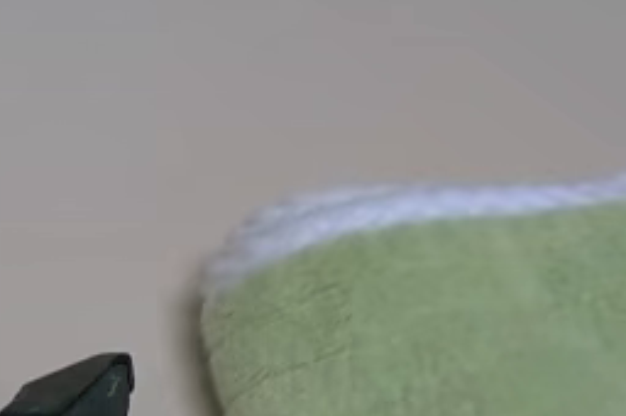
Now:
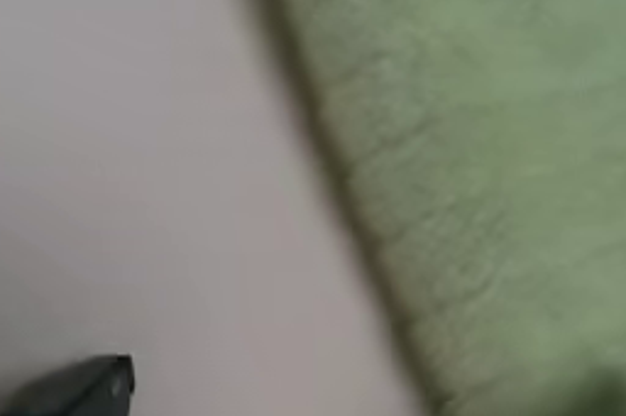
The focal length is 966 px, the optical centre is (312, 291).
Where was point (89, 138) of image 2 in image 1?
out of view
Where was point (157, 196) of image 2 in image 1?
out of view
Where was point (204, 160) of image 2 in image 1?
out of view
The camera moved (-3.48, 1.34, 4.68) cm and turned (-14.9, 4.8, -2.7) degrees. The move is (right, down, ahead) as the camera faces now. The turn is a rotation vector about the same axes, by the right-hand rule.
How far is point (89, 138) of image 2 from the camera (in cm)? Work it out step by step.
In image 1: out of view, so can't triangulate
Depth by eye ≈ 14.0 cm
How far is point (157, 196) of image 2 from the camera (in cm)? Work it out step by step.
In image 1: out of view, so can't triangulate
Depth by eye ≈ 14.1 cm
